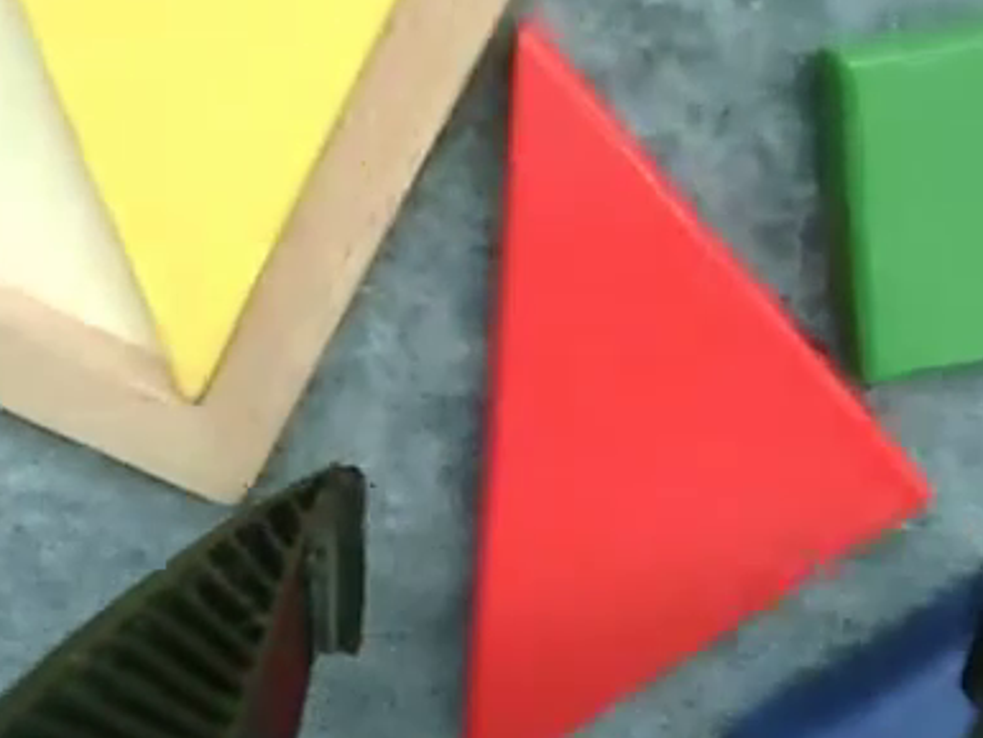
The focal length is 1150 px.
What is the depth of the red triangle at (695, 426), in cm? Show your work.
True span: about 4.1 cm
Edges: (486, 411), (891, 440)
Span in pixels = sqrt((891 - 486)^2 + (440 - 411)^2) = 406 px
Depth = focal length * true span / span in pixels = 1150 * 4.1 / 406 = 11.6 cm
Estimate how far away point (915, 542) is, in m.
0.136
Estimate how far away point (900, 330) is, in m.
0.116
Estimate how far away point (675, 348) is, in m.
0.116
